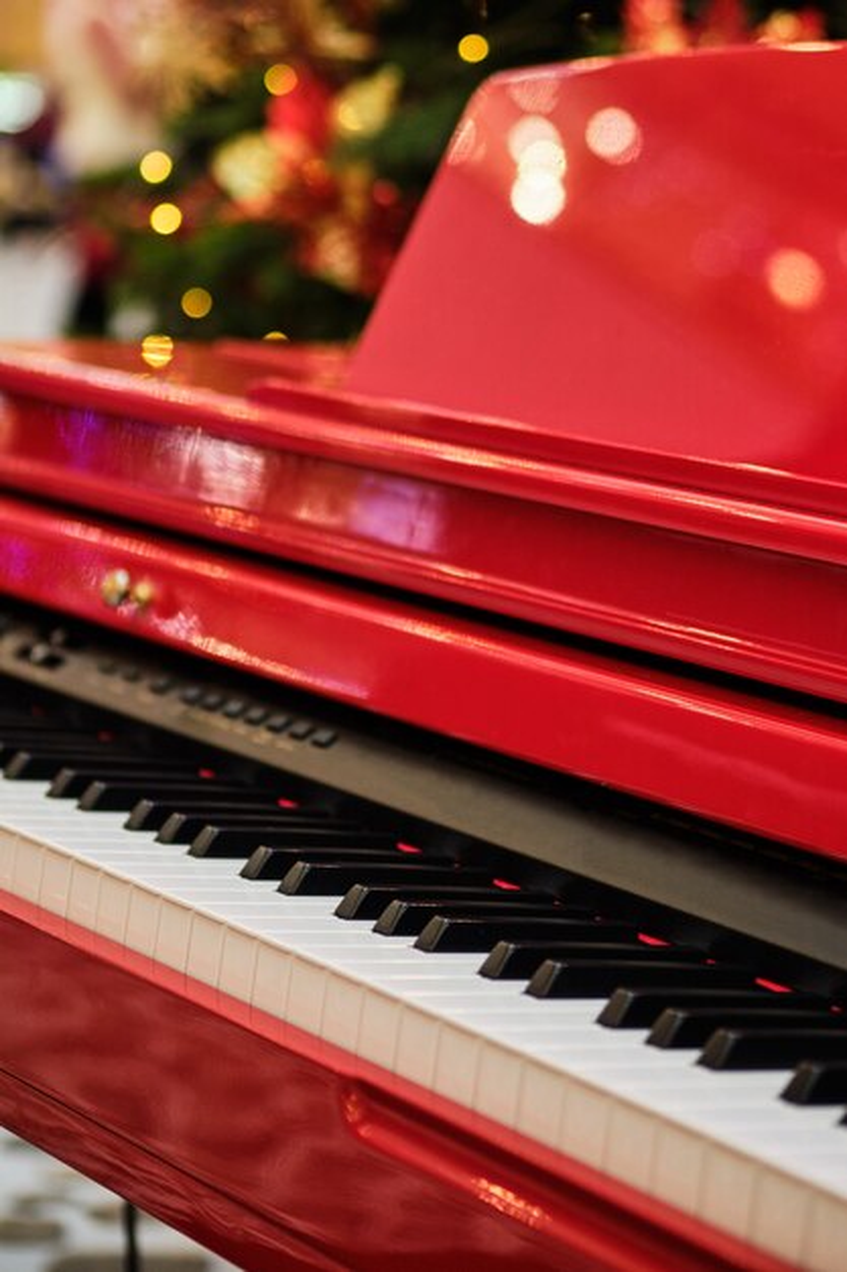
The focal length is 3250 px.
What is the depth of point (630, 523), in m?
0.976
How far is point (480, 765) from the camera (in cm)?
103.2
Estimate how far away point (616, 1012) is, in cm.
85.4
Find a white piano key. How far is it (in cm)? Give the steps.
Location: (728, 1189)
Edges: (722, 1147), (734, 1234)
Size in pixels = √((734 - 722)² + (1234 - 1147)²) = 88 px
Physical size ≈ 2.1 cm
Distance = focal length · physical size / size in pixels = 3250 · 2.1 / 88 = 77.6 cm
